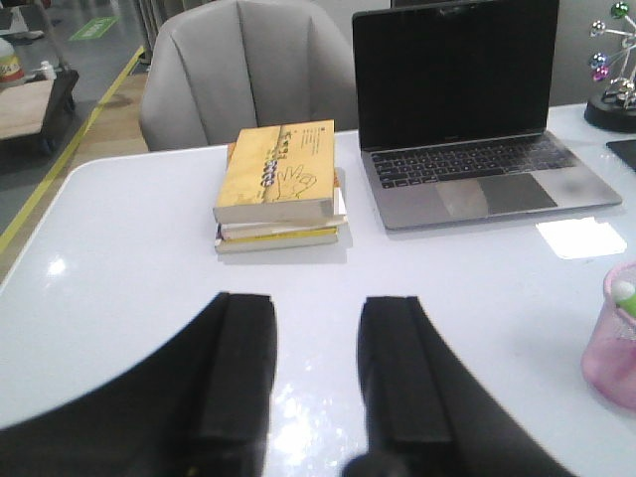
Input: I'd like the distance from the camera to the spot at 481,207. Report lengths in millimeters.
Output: roughly 628 mm
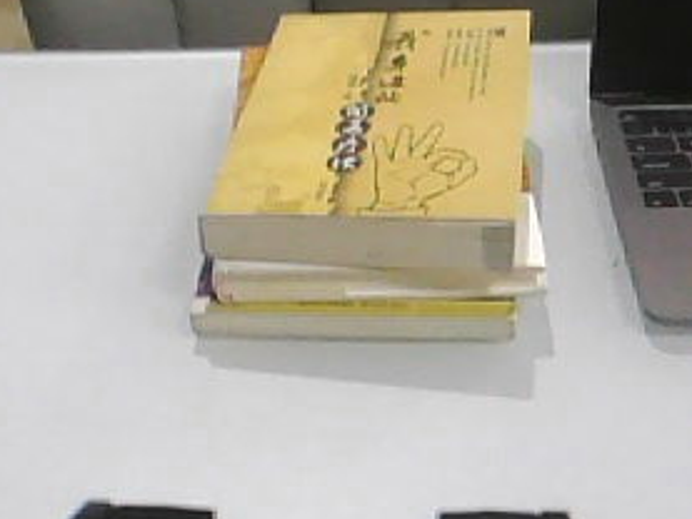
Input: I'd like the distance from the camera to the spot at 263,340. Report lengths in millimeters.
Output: roughly 578 mm
